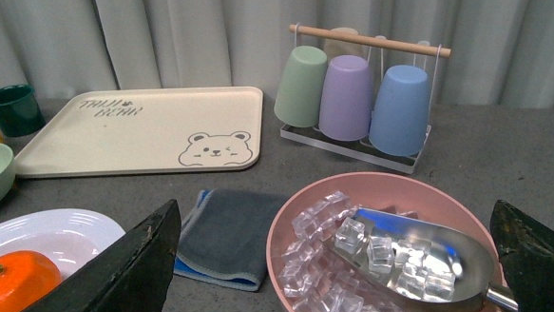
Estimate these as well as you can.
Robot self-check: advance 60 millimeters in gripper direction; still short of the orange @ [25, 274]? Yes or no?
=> yes
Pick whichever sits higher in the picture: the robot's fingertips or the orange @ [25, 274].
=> the robot's fingertips
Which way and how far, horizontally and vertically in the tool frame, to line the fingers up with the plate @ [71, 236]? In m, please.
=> 0.271 meters left / 0.262 meters down
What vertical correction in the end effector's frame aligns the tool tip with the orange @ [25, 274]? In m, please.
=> 0.224 meters down
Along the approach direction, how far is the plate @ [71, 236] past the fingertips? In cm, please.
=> 23.6 centimeters
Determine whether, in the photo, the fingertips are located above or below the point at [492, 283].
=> above
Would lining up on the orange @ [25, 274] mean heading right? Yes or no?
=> no
